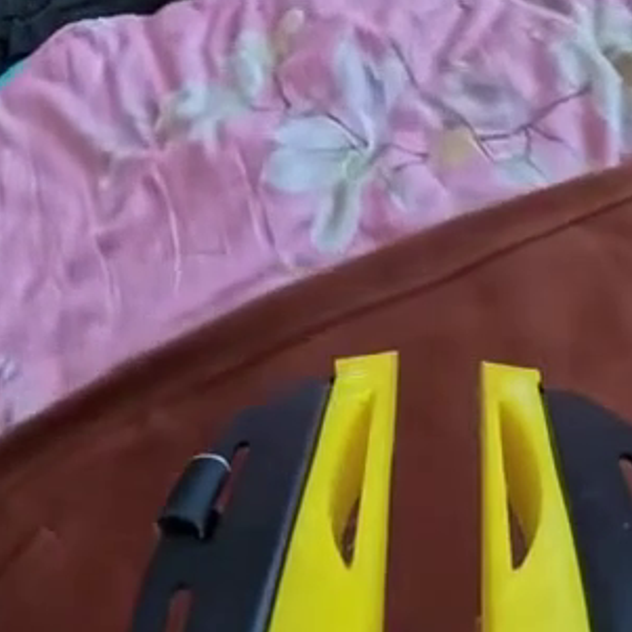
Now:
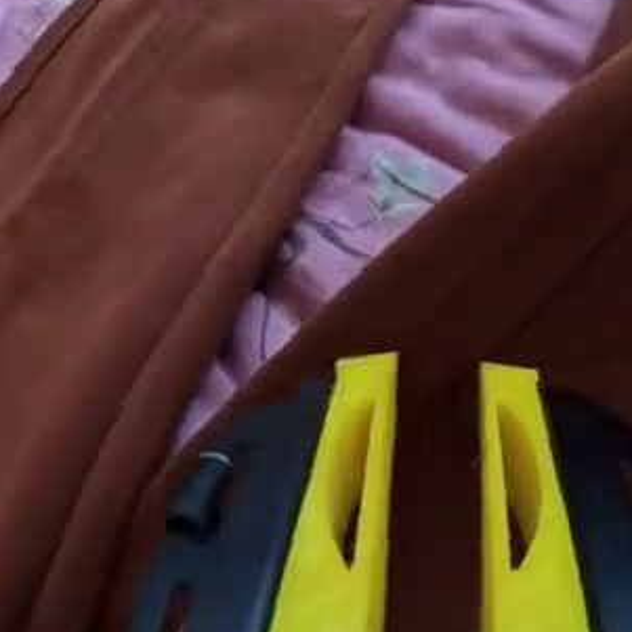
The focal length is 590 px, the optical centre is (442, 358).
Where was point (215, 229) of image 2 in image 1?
out of view
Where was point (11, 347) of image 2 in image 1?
[537, 335]
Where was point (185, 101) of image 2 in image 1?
out of view
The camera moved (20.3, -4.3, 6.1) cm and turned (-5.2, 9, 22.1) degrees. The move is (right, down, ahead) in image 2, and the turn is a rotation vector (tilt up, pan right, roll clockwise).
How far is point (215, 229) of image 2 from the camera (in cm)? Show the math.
In image 1: out of view, so can't triangulate
Depth by eye ≈ 25.5 cm
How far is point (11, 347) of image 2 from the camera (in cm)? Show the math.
In image 1: (537, 335)
Lens distortion: too large to triangulate
Depth by eye ≈ 24.7 cm
